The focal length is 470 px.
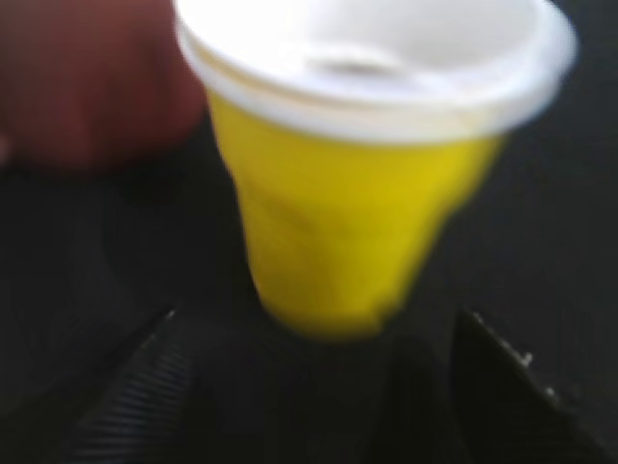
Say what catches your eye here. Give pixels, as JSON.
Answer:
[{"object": "yellow cup", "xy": [357, 214]}]

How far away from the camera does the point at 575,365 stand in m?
0.120

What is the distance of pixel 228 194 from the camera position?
158 millimetres
